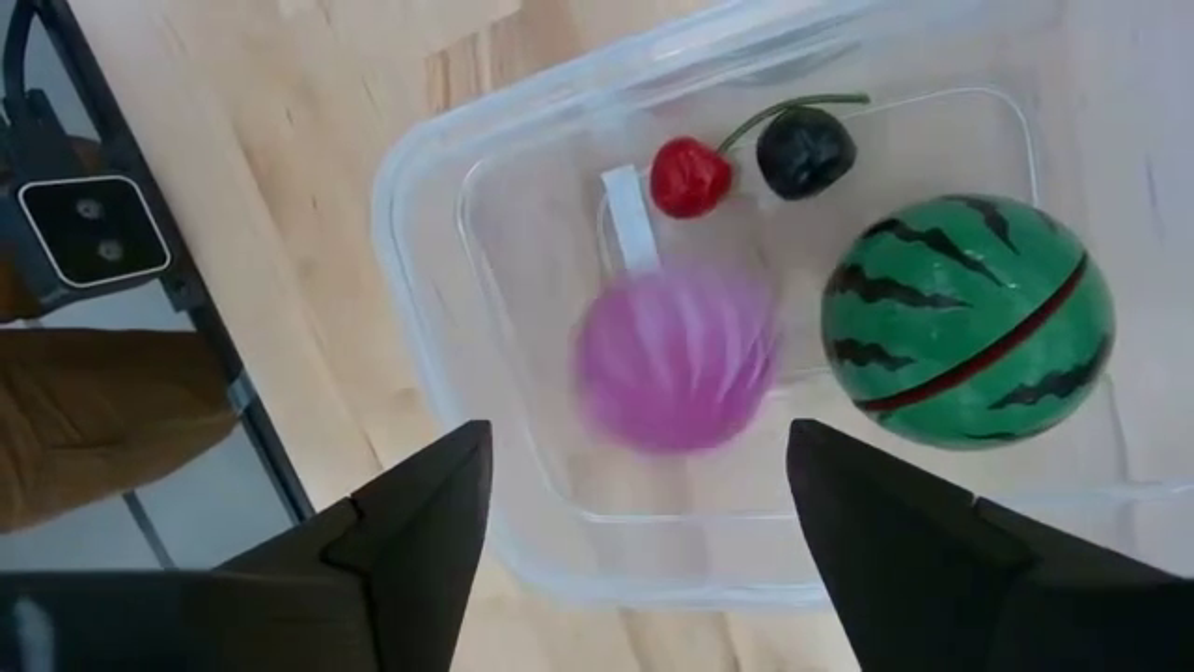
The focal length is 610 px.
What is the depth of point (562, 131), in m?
0.203
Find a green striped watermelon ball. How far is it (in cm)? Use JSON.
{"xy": [967, 320], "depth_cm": 12.6}
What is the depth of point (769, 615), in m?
0.241
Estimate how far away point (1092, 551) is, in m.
0.064
